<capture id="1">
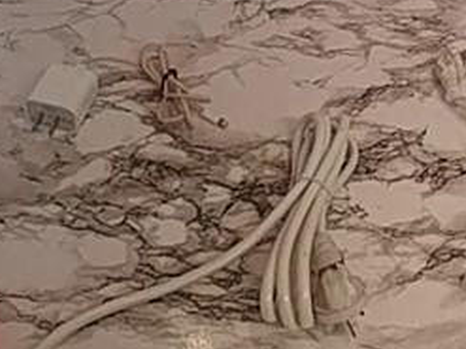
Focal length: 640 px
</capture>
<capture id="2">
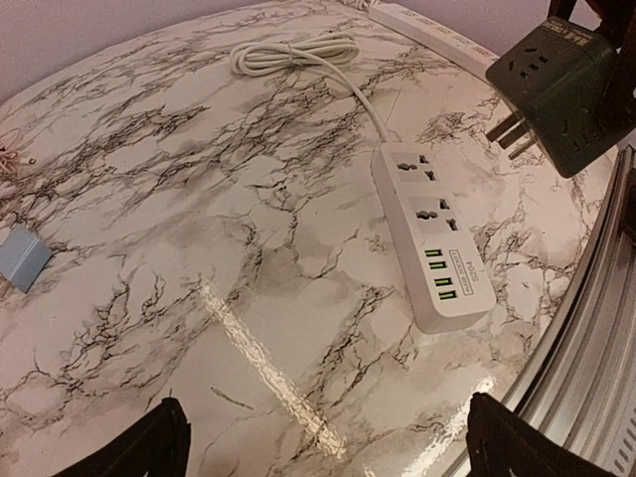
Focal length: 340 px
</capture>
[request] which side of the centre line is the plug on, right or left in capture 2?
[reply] right
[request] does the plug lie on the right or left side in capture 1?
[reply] left
